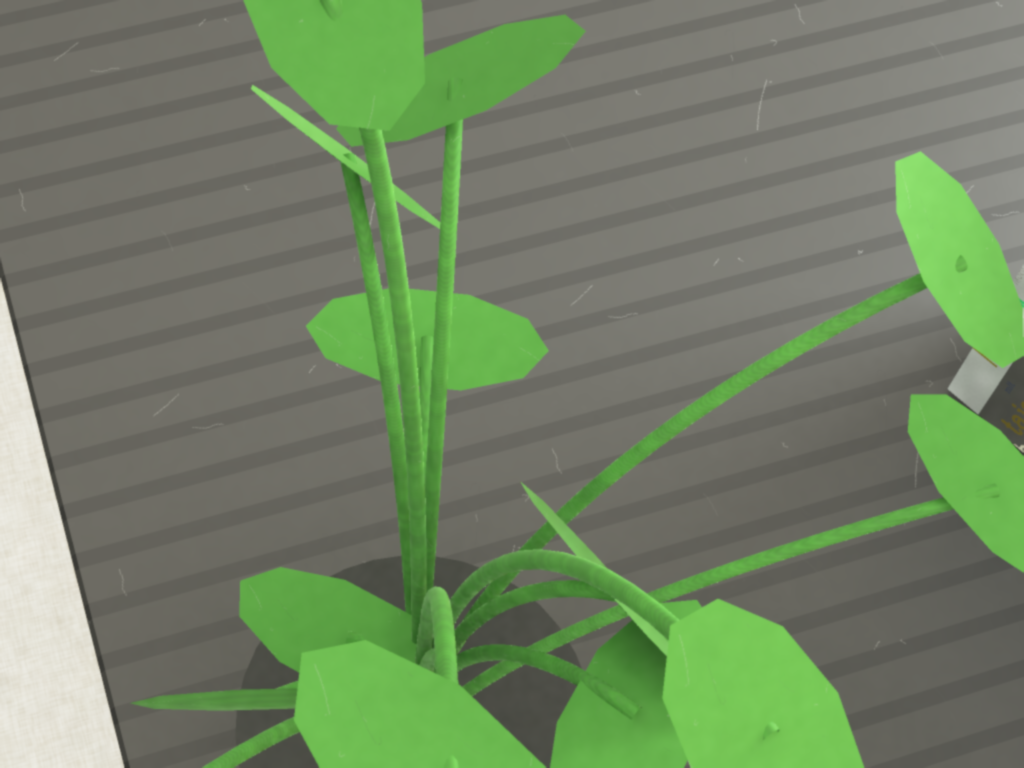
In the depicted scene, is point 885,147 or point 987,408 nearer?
point 987,408

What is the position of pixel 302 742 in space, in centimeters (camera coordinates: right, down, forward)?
(-6.2, 10.6, 59.4)

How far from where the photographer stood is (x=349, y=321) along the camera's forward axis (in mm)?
584

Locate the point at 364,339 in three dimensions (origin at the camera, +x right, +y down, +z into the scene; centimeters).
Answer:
(-4.3, -1.3, 58.2)

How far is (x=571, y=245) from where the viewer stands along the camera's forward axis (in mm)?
784

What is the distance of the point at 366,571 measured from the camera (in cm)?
61.9

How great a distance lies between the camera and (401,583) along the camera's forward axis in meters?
0.618

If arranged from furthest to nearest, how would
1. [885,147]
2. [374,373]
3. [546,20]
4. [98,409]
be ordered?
[885,147]
[98,409]
[374,373]
[546,20]

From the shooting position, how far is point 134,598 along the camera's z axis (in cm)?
71.0

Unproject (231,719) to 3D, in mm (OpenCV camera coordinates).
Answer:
(-97, 116, 694)

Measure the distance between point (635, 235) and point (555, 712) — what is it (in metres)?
0.245

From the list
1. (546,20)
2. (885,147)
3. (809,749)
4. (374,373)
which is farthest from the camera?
(885,147)

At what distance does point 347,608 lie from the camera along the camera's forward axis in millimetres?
541

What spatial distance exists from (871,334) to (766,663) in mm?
462

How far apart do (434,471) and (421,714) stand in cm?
14.4

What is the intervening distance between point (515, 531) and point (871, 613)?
0.132m

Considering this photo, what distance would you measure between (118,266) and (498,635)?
0.804ft

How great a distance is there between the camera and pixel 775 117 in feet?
2.678

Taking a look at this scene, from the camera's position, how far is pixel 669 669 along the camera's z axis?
31.2 cm

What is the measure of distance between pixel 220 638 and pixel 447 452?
0.108 metres

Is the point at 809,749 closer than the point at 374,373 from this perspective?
Yes

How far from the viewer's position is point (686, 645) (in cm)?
31.4

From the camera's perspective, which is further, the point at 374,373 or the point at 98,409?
the point at 98,409
